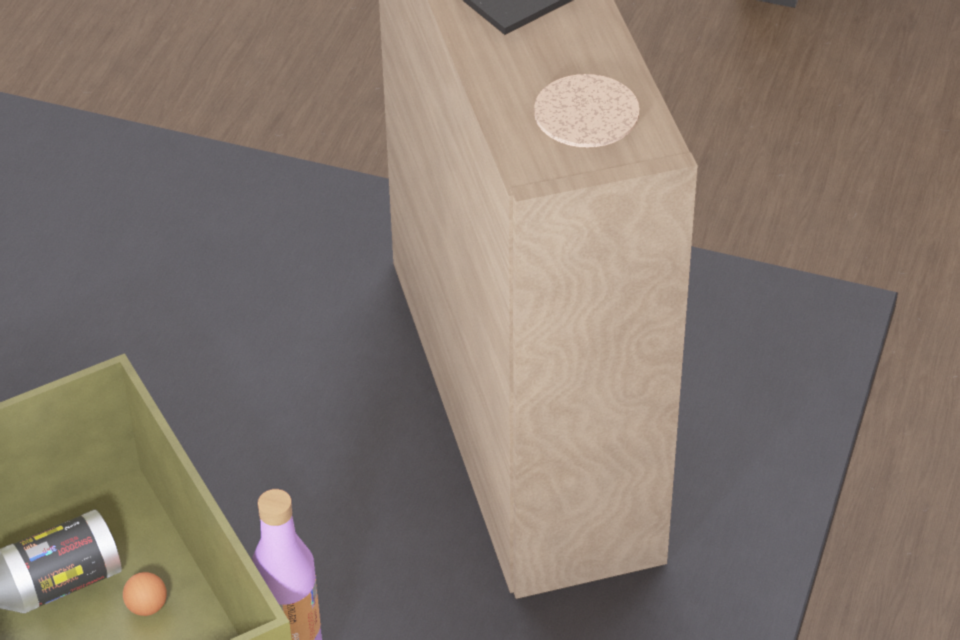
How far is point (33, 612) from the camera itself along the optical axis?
91.23 inches

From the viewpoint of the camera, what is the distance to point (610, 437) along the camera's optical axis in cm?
218.3

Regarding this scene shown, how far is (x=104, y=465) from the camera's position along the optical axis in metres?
2.413

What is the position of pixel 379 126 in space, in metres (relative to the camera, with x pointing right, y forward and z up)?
(-0.176, 4.051, 0.338)

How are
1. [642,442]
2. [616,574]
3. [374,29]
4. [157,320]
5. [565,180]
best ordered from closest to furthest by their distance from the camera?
[565,180]
[642,442]
[616,574]
[157,320]
[374,29]

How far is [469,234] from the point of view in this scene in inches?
84.49

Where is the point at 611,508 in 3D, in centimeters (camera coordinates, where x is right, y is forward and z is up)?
(12.8, 226.2, -18.4)

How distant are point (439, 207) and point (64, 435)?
45.1 cm

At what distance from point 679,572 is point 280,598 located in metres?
0.425

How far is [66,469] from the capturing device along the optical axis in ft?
7.832

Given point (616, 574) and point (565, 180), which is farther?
point (616, 574)

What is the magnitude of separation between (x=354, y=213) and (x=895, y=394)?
1221 mm

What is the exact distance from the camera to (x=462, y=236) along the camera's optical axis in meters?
2.184

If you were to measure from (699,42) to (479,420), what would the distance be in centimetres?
202.9

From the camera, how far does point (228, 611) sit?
2.297 m

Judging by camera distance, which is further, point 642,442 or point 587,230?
point 642,442

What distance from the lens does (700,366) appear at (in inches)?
99.96

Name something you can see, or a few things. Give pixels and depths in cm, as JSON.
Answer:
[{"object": "bottle", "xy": [287, 566], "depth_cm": 215.5}, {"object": "ball", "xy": [144, 594], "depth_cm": 228.4}]
